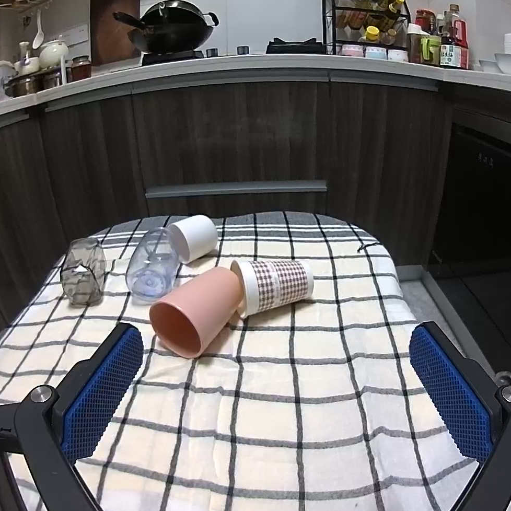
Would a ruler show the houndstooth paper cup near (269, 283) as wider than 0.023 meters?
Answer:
yes
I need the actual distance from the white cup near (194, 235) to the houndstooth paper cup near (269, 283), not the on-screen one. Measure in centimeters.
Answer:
16.9
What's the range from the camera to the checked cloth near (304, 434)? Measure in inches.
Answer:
9.7
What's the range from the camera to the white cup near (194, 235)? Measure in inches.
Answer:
19.0
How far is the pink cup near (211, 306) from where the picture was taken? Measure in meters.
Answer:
0.334
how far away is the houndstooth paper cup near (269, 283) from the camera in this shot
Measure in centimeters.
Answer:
37.4
